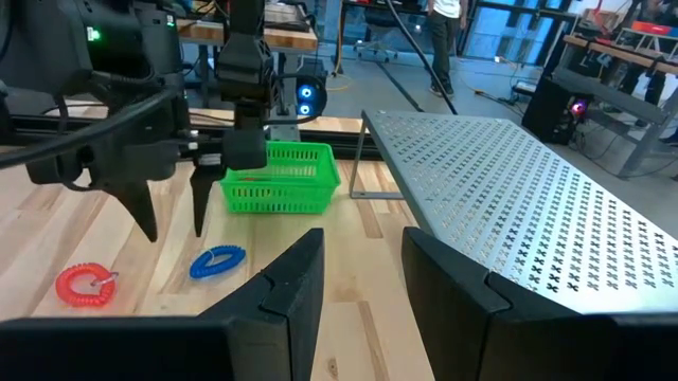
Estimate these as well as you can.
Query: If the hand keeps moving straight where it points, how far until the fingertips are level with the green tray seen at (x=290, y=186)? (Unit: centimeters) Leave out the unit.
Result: 31
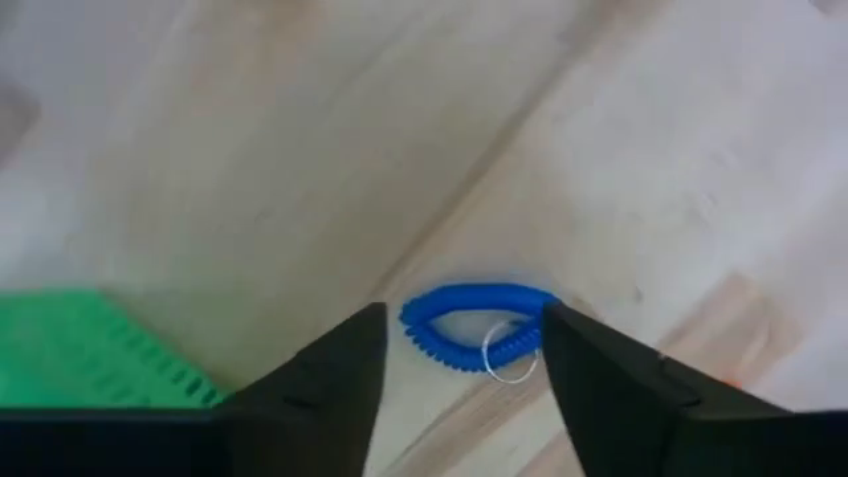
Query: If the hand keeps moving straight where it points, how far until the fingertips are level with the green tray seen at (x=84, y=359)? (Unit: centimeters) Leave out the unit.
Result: 2
